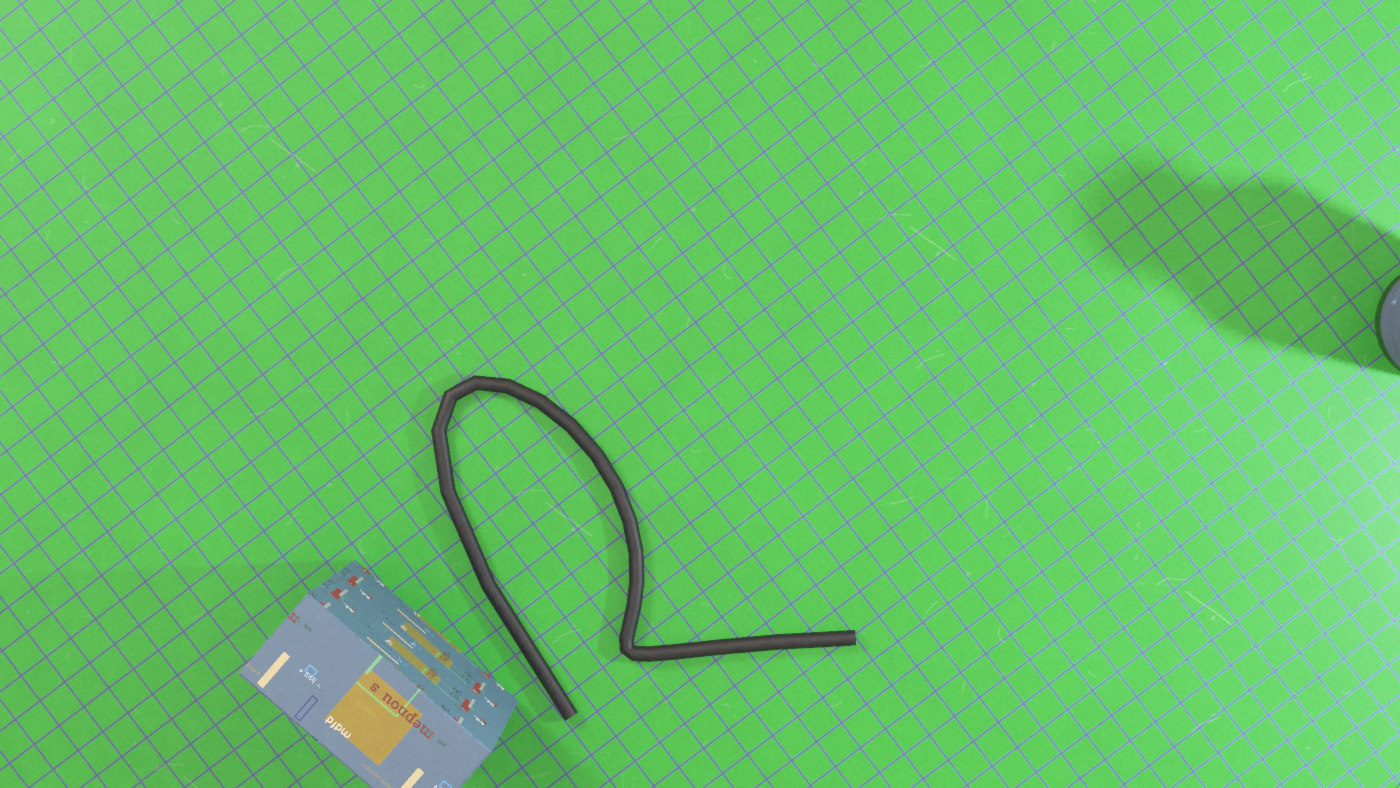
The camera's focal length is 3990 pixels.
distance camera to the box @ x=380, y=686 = 1.46 meters
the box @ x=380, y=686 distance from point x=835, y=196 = 0.31 meters
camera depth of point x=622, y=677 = 1.64 meters
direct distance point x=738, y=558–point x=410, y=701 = 0.22 meters
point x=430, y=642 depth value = 1.59 meters
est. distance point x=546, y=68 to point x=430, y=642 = 0.24 meters
